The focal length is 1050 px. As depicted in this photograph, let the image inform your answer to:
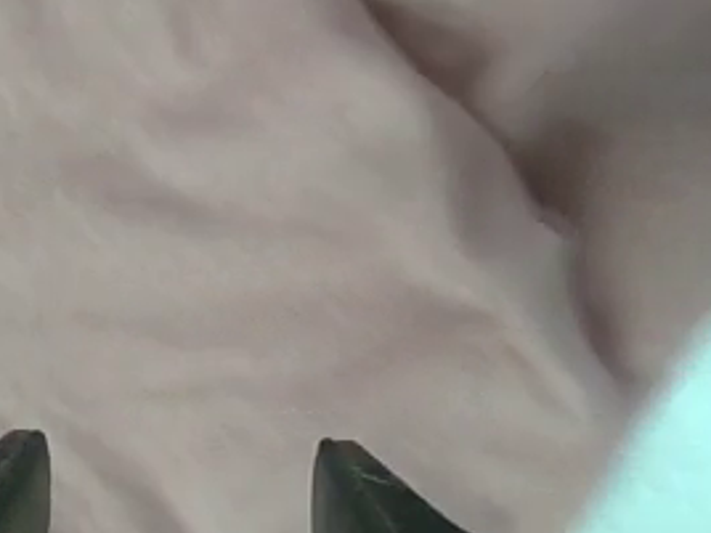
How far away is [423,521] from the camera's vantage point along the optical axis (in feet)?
0.35

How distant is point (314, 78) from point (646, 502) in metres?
0.11

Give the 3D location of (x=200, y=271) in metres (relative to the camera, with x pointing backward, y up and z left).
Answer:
(-0.239, -0.001, 0.036)

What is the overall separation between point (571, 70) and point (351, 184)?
4.9cm

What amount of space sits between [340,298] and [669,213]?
6.9cm

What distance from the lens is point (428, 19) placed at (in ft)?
0.64

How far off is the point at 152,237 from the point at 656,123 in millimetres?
111

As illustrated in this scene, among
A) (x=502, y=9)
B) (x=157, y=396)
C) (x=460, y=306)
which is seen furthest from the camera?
(x=157, y=396)

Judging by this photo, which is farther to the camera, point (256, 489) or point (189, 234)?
point (256, 489)

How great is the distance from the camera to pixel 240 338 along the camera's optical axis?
0.24 metres

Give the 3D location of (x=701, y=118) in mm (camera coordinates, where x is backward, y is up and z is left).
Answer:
(-186, 25, -57)

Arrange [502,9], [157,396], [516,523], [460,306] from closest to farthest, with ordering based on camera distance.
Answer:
[502,9] → [460,306] → [516,523] → [157,396]

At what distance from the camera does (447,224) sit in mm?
211

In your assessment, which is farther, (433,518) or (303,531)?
(303,531)

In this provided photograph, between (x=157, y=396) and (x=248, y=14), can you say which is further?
(x=157, y=396)

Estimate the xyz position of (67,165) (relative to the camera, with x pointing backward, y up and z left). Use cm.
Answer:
(-23.8, 2.4, 6.7)

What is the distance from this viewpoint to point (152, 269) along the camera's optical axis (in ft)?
0.80

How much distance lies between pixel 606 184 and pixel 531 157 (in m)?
0.01

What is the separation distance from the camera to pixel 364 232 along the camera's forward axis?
219 millimetres

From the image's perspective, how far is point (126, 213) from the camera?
238 mm

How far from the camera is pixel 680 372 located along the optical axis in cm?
20.9

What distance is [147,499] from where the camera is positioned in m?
0.28
